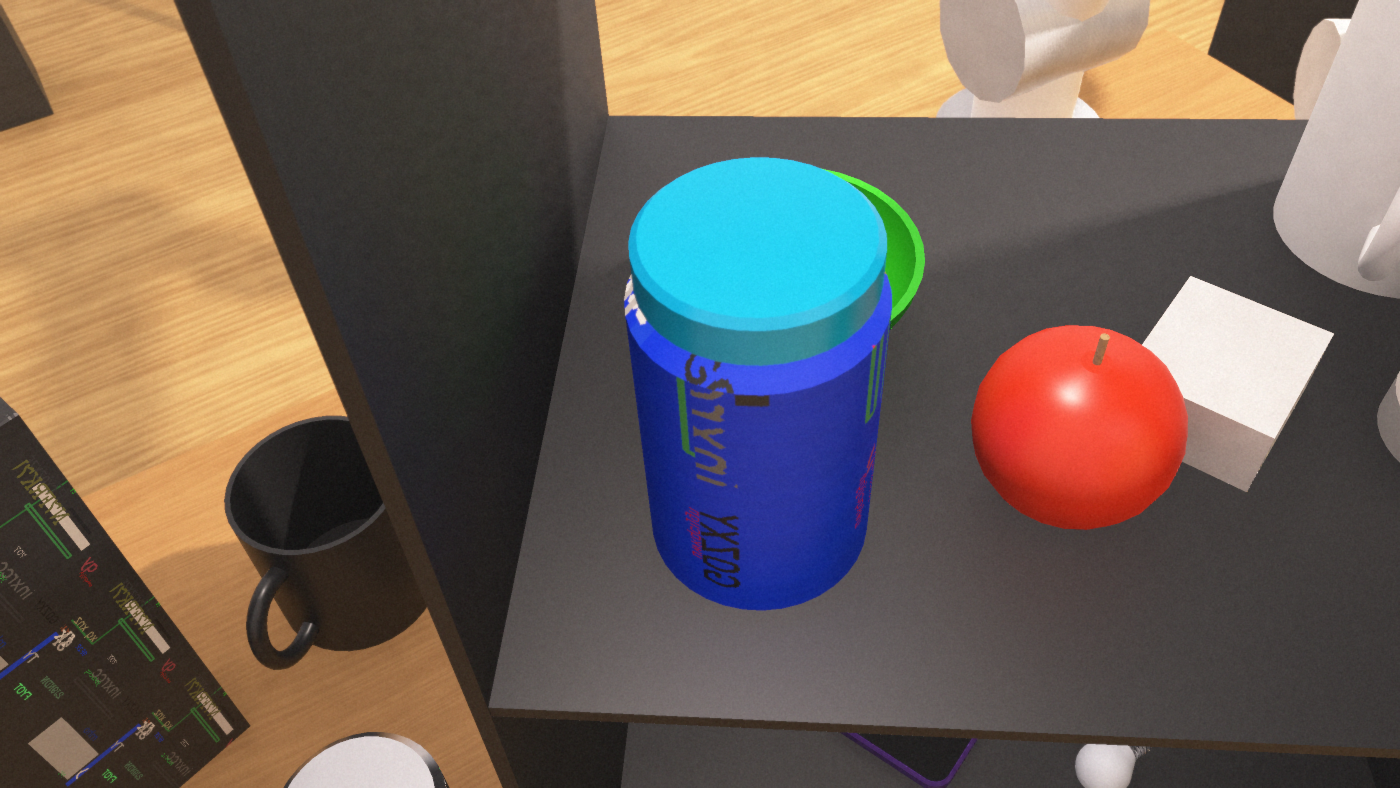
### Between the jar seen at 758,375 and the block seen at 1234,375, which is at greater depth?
The block

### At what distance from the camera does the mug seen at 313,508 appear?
68.8 cm

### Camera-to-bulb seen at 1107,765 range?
56.3 cm

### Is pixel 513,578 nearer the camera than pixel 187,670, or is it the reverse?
Pixel 513,578

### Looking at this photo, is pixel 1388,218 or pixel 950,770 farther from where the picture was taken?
Pixel 950,770

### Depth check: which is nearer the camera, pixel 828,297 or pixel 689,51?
Pixel 828,297

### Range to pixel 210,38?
16.6 cm

